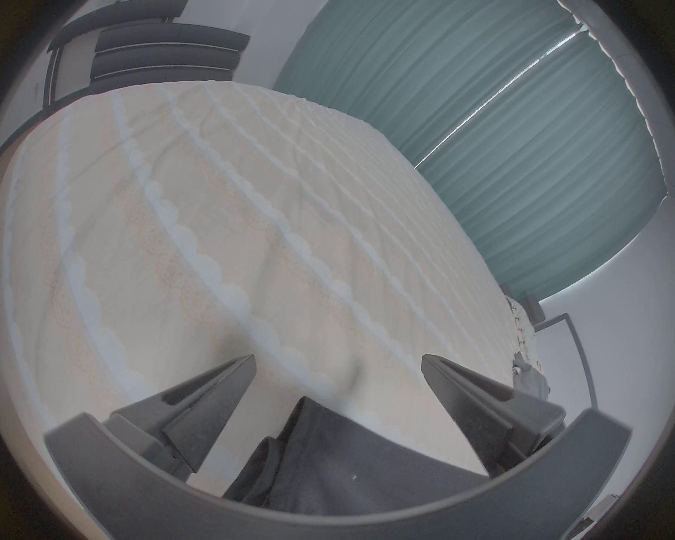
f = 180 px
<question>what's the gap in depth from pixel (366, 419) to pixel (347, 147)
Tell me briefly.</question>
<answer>It's 28.1 cm deeper.</answer>
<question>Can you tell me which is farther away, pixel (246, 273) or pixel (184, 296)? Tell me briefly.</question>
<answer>Farther: pixel (246, 273)</answer>
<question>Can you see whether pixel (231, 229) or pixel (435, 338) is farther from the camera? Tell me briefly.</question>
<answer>Pixel (435, 338) is further away.</answer>
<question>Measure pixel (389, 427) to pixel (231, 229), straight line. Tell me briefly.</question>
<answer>Roughly 21.7 cm in a straight line.</answer>
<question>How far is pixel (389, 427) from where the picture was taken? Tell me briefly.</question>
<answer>Around 12.8 cm.</answer>
